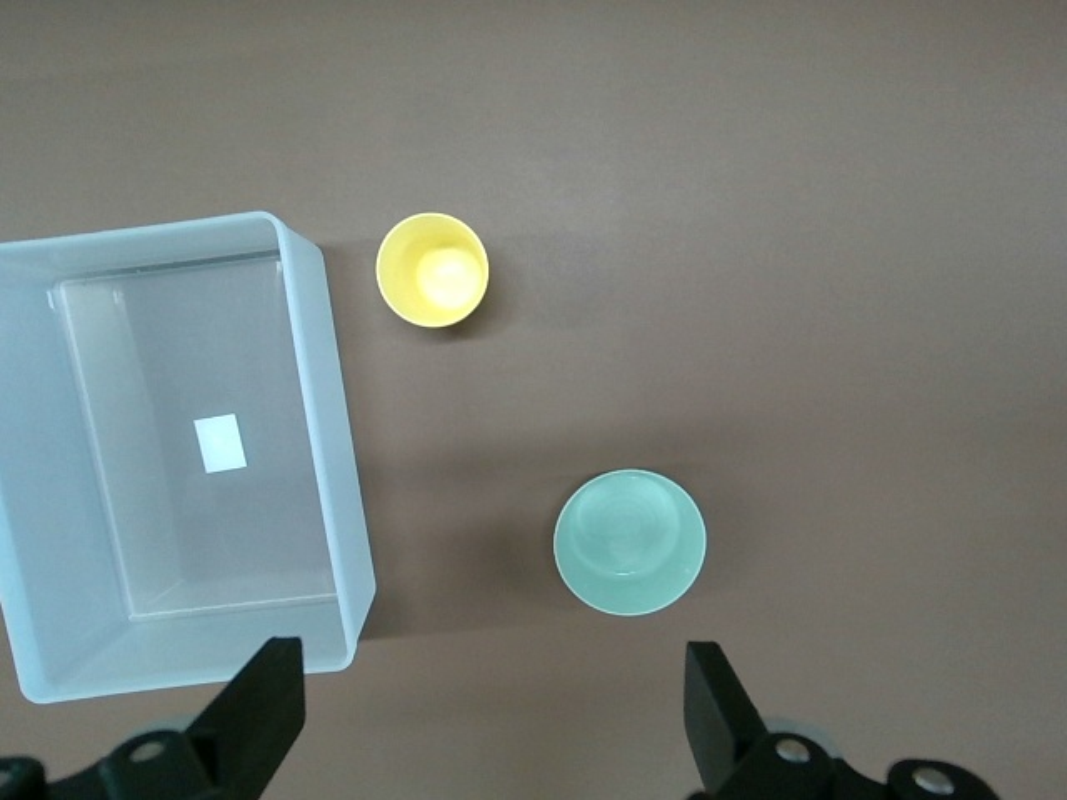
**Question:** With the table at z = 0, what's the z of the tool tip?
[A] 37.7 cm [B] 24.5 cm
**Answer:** [A]

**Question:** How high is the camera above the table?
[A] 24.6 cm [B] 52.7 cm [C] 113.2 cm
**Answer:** [B]

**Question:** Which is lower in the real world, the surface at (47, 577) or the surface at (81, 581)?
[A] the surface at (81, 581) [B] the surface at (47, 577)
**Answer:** [A]

